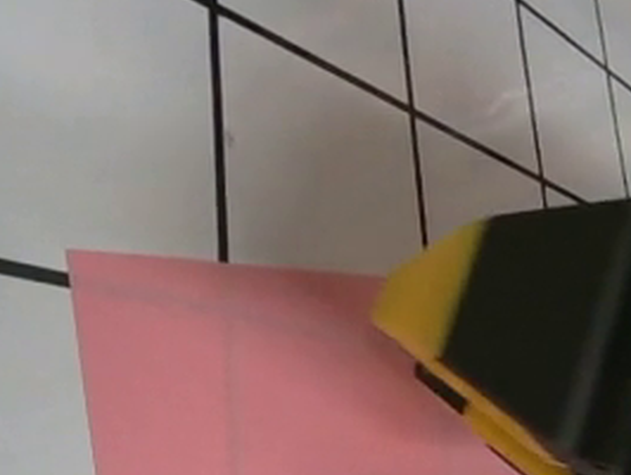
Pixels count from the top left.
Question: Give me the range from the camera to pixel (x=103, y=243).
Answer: 24.8 centimeters

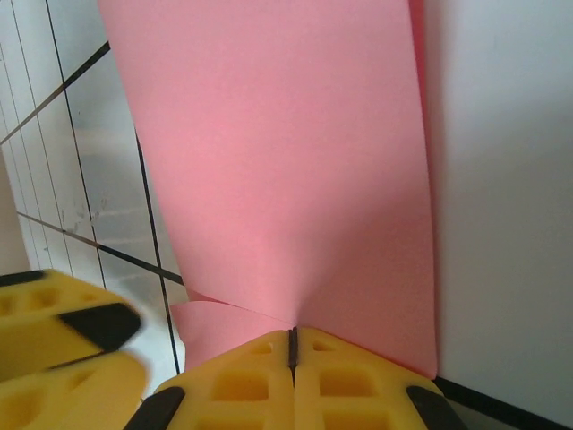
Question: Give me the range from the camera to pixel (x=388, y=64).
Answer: 6.2 centimeters

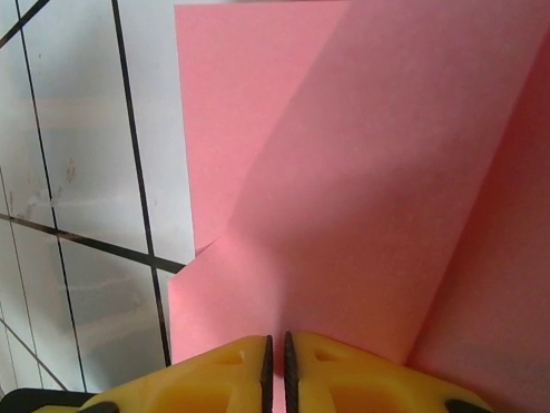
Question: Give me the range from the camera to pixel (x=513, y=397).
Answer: 6.6 centimeters

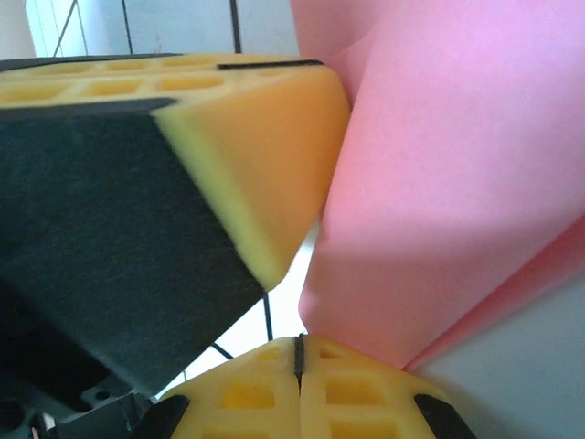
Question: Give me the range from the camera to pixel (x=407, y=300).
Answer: 7.0 centimeters

